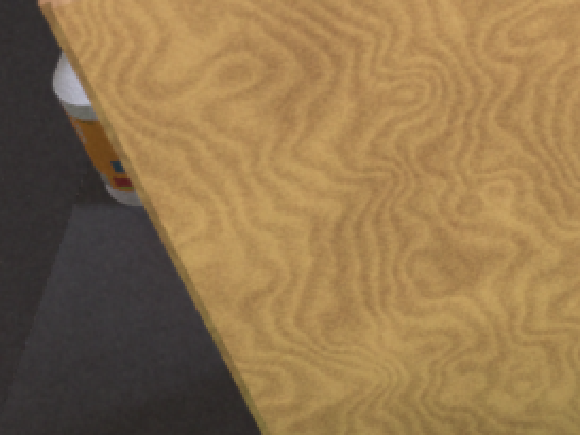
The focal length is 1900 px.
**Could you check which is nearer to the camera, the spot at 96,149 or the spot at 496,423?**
spot at 496,423

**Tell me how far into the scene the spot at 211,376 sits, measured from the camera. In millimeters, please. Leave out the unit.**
1232

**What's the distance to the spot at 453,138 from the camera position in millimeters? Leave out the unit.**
540

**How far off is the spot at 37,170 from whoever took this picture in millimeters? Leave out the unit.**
2849

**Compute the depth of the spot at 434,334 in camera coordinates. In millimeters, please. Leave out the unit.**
599

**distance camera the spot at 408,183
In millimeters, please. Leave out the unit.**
551

